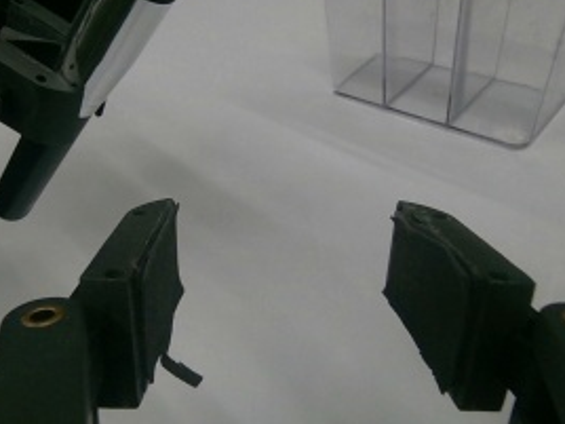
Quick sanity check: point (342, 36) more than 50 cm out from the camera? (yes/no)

No

